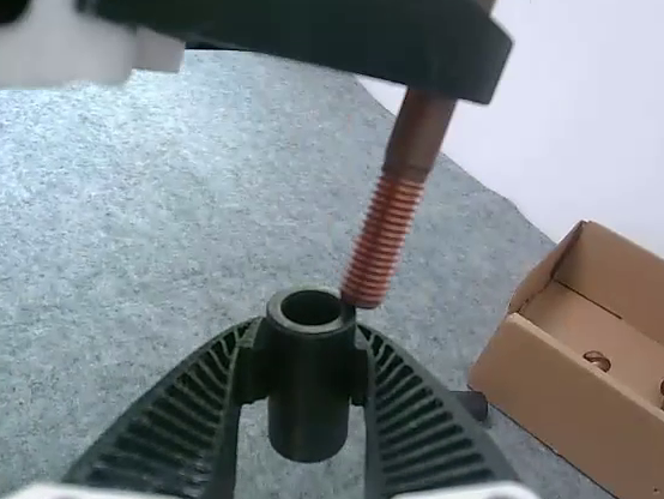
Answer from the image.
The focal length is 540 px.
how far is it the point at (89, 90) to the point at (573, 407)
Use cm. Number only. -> 50.3
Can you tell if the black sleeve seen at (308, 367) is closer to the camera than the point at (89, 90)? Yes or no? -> yes
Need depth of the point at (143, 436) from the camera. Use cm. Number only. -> 8.8
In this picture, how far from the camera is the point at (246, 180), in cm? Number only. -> 48.3
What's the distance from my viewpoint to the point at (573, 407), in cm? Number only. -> 31.9
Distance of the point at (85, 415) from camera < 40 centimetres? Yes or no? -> yes
